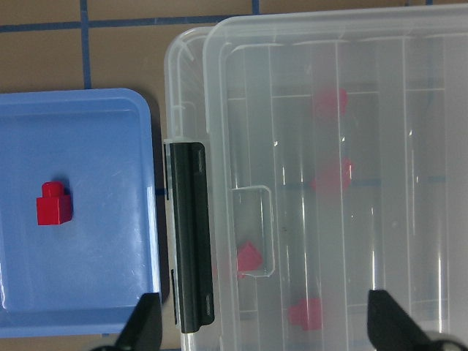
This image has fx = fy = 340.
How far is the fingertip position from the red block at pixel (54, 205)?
38.7 cm
